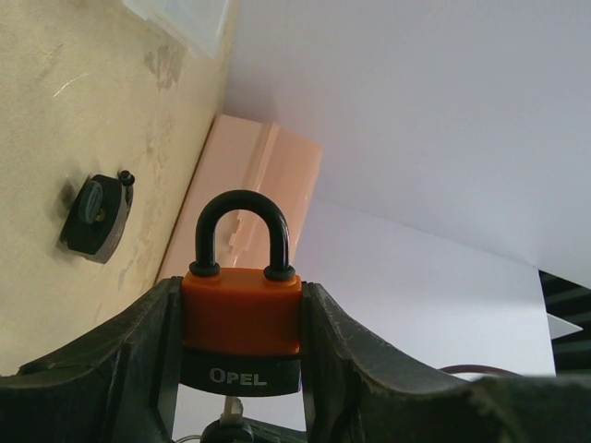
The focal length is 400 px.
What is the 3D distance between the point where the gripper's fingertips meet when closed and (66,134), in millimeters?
156

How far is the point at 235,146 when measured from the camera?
2.318 feet

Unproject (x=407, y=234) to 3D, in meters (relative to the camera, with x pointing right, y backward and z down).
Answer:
(0.289, -1.057, 0.035)

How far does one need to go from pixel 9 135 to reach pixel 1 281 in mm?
82

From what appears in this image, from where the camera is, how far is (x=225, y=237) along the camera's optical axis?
66.2cm

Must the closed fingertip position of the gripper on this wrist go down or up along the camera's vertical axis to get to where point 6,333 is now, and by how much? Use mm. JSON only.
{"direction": "down", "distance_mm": 42}

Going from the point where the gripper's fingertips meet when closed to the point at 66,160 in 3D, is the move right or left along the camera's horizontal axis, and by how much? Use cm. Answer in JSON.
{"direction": "left", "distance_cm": 12.0}

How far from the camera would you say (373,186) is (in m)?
0.953

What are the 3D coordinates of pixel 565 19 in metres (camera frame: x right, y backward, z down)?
(0.362, -0.561, -0.272)

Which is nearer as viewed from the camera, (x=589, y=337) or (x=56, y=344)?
(x=56, y=344)

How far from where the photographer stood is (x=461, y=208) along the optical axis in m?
0.954

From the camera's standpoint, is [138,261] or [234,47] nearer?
[138,261]

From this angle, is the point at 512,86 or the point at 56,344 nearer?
the point at 56,344

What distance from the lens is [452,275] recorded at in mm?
1033

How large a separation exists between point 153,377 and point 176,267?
586mm

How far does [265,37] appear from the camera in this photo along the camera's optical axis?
2.181 ft

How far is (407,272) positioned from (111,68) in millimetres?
881

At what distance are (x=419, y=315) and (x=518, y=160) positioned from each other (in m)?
0.403

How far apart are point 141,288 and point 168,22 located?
44.3 cm

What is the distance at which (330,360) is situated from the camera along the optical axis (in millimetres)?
84

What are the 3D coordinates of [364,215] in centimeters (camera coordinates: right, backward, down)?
(17.6, -105.2, -1.6)

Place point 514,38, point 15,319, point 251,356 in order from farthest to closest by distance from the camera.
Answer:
point 514,38
point 15,319
point 251,356

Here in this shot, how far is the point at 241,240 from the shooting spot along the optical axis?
0.668 m

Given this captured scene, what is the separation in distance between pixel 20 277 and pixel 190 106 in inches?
13.86

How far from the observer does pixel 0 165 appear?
17.1cm

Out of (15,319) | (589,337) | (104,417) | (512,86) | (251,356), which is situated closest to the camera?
(104,417)

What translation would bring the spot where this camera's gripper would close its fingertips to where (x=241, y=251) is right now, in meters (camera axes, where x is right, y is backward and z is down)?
(-0.073, -0.520, 0.025)
